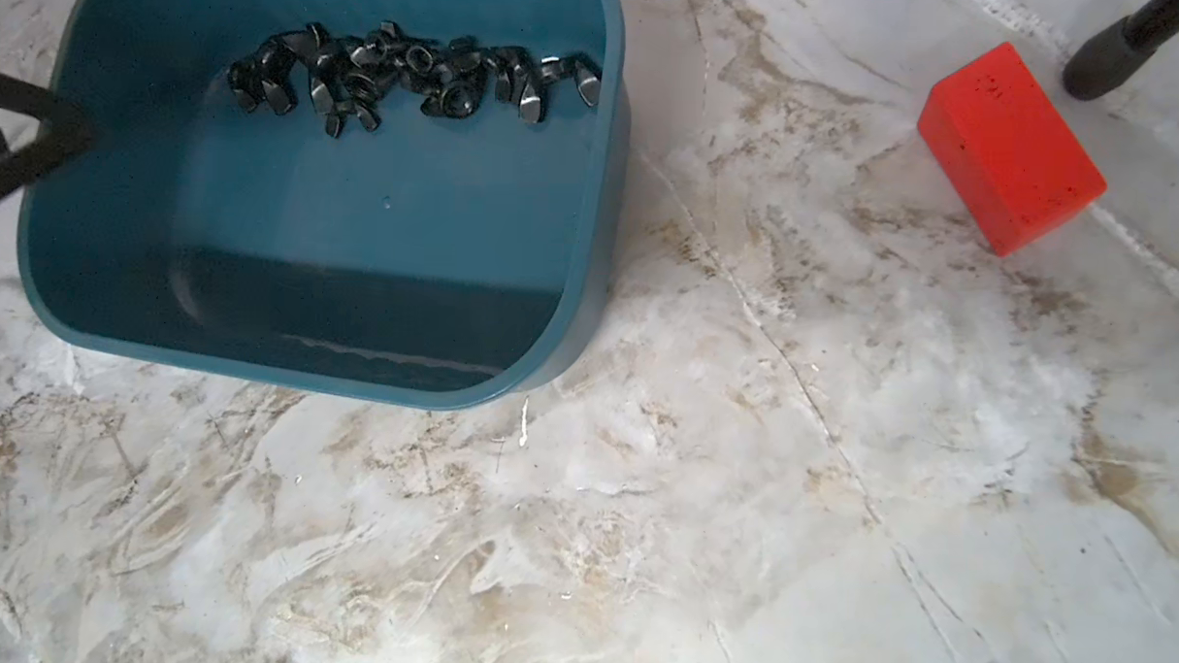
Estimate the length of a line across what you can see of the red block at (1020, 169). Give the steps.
Real size ≈ 5.8 cm
Edge pixels: (957, 71), (1057, 227)
Size in pixels = √((1057 - 957)² + (227 - 71)²) = 185 px
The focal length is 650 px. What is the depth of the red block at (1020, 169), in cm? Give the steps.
Depth = focal length · real size / size in pixels = 650 · 5.8 / 185 = 20.4 cm
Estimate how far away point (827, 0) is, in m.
0.263
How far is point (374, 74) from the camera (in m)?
0.294
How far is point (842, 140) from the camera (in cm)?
25.4
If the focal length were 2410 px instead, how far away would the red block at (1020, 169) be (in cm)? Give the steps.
Depth = focal length · real size / size in pixels = 2410 · 5.8 / 185 = 75.6 cm
